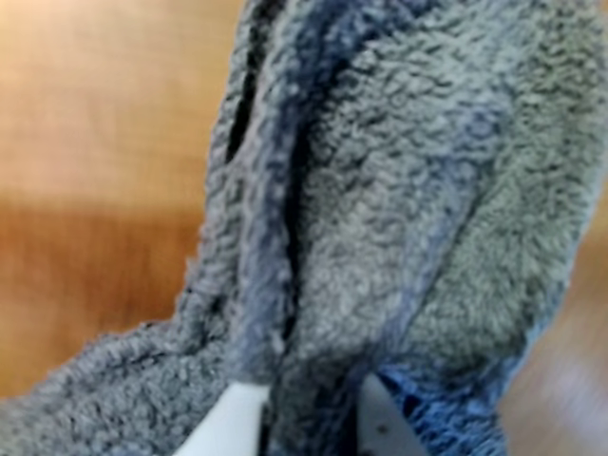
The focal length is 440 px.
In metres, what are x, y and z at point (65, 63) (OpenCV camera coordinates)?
(-0.065, -0.043, 0.102)

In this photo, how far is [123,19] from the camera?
0.347 ft

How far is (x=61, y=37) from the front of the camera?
0.100 m

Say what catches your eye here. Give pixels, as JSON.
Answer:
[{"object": "cloth", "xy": [381, 209]}]

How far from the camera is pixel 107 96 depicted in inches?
4.23

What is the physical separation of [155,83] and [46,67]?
0.034m

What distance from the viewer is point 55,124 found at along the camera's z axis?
10.3 centimetres

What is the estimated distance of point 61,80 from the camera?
4.04 inches

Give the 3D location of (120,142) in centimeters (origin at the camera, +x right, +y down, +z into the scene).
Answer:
(-4.8, -2.0, 11.0)

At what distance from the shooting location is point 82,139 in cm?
10.6

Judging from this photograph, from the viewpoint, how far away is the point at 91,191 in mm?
108

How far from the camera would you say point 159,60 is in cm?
11.0

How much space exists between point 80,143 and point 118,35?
0.107 feet
